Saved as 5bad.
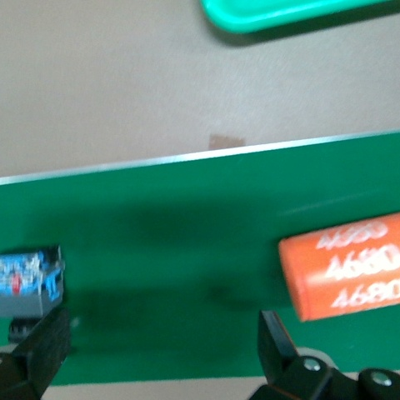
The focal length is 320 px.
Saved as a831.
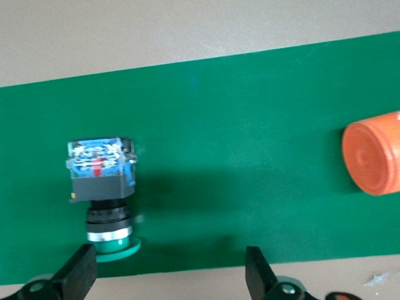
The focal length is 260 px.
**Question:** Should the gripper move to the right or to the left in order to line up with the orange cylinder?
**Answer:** right

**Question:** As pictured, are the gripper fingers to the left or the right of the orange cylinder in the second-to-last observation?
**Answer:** left

